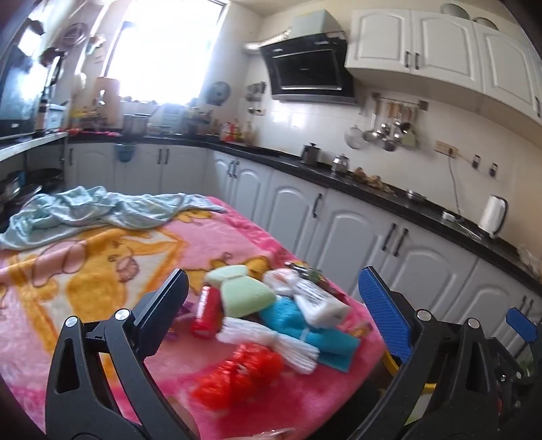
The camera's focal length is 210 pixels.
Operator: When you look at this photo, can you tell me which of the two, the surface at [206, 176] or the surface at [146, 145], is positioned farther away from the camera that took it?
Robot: The surface at [206, 176].
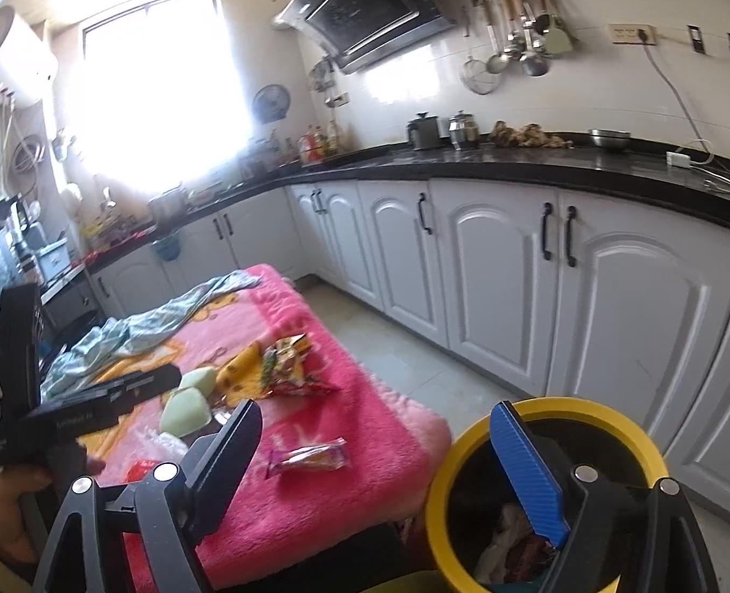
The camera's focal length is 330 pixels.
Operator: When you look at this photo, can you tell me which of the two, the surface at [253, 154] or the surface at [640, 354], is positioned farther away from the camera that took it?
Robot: The surface at [253, 154].
